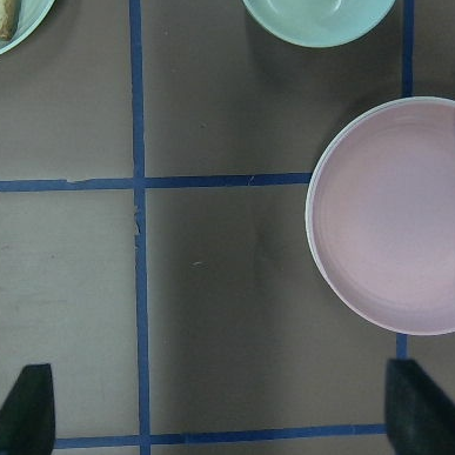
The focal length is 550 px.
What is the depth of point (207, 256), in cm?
49.6
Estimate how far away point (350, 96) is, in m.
0.489
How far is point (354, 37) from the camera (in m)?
0.429
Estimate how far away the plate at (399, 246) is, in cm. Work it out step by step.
Real span ≈ 20.4 cm
Edges: (379, 106), (427, 334)
Span in pixels = √((427 − 379)² + (334 − 106)²) = 233 px
Depth = focal length × real span ÷ span in pixels = 550 × 20.4 ÷ 233 = 48.2 cm
